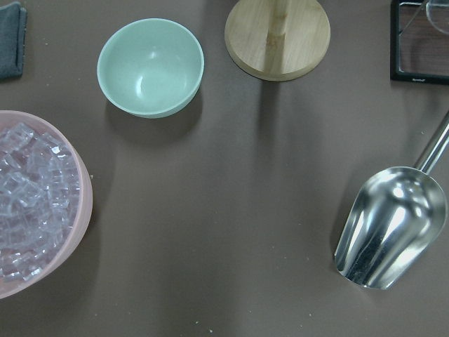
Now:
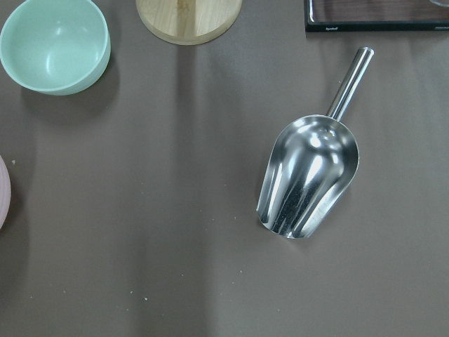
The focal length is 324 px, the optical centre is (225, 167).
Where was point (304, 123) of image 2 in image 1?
[389, 173]
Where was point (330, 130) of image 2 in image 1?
[415, 182]
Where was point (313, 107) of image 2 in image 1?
[396, 155]
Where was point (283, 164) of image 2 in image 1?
[365, 211]
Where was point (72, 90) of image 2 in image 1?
[162, 114]
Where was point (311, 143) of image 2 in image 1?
[394, 193]
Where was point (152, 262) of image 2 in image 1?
[220, 294]
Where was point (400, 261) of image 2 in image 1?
out of view
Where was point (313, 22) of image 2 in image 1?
[401, 72]
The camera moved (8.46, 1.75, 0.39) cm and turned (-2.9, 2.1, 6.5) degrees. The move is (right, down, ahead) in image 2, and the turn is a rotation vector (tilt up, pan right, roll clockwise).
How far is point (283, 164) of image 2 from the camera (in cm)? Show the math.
In image 1: (365, 211)
Lens distortion: small
Without the rotation = (365, 211) rotated by (2.9, -2.1, -6.5) degrees = (354, 179)
Shift in x = 354 - 283 = 71 px
Pixels from centre = 354 - 225 = 129 px
Depth = (focal length * move right - pixels from centre * move ahead) / shift = (324 * 8.46 - 129 * 0.39) / 71 = (2741.04 - 50.31) / 71 = 2690.73 / 71 = 37.9 cm
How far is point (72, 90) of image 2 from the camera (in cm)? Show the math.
In image 1: (162, 114)
Lens distortion: small
Without the rotation = (162, 114) rotated by (2.9, -2.1, -6.5) degrees = (142, 105)
Shift in x = 142 - 72 = 70 px
Pixels from centre = 142 - 225 = -83 px
Depth = (focal length * move right - pixels from centre * move ahead) / shift = (324 * 8.46 - (-83) * 0.39) / 70 = (2741.04 - (-32.37)) / 70 = 2773.41 / 70 = 39.6 cm
